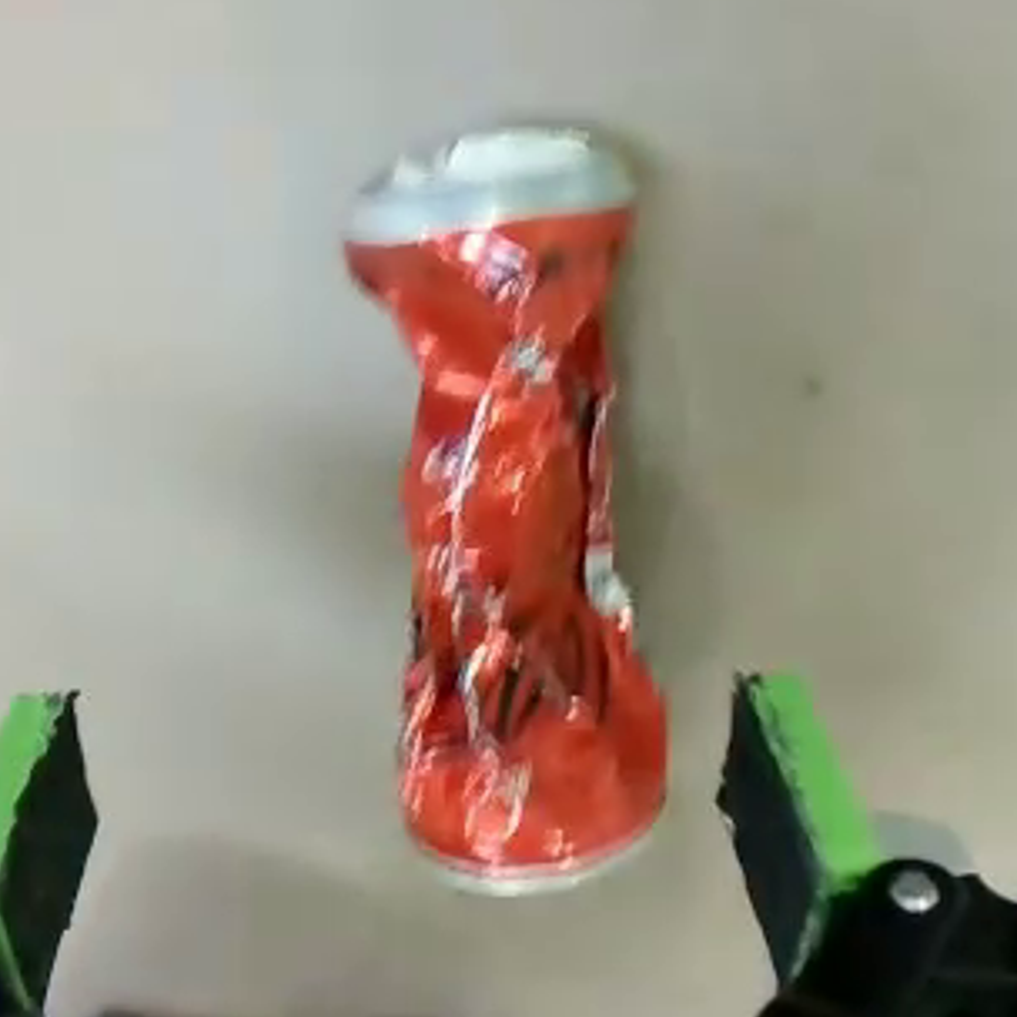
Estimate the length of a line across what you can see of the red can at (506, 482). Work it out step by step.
Physical size: about 12.9 cm
Edges: (486, 133), (530, 888)
Size in the image = sqrt((530 - 486)^2 + (888 - 133)^2) = 756 px
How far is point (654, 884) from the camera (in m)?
0.24
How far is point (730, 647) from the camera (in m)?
0.23
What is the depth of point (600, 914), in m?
0.25
